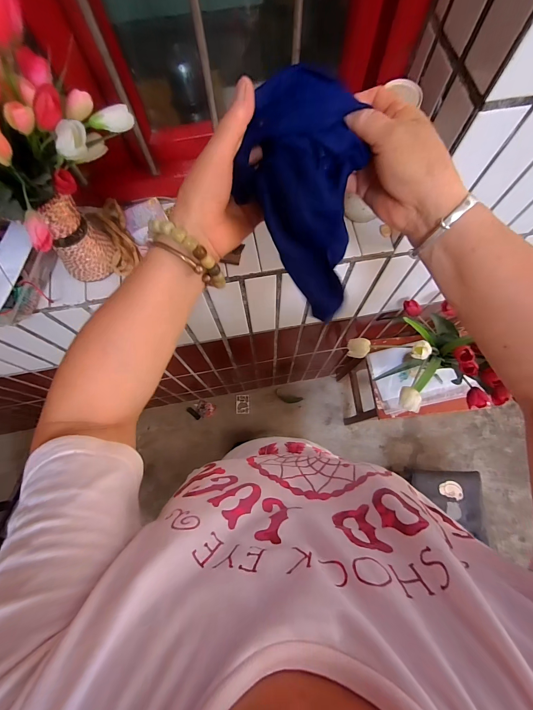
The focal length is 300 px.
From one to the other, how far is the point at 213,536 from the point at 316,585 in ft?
0.265

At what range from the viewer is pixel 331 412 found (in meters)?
1.312

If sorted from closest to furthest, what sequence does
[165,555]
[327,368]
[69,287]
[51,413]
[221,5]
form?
[165,555], [51,413], [69,287], [221,5], [327,368]

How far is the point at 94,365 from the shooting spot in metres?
0.265

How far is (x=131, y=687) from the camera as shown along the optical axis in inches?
5.20

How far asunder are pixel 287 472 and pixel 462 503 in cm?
104.3

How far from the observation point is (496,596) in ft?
0.583

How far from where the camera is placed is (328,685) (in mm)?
138

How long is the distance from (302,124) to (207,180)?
0.088m

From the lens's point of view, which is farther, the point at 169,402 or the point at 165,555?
the point at 169,402

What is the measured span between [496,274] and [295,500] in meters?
0.253

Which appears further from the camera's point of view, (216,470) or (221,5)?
(221,5)

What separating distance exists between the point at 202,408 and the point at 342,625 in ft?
4.010

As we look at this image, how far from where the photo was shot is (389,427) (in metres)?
1.300

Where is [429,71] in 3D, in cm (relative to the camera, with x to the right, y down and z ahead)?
(21.3, -37.3, 39.2)

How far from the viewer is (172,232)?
0.820ft

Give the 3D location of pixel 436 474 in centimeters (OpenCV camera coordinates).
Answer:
(60.2, 42.6, 105.7)

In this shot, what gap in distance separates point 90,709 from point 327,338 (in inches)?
48.29

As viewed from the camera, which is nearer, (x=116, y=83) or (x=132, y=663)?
(x=132, y=663)

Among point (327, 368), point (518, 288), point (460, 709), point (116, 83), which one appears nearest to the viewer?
point (460, 709)

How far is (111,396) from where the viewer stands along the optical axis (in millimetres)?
278

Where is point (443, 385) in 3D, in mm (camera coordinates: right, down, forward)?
(541, 94, 914)

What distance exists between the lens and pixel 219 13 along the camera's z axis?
82.1cm
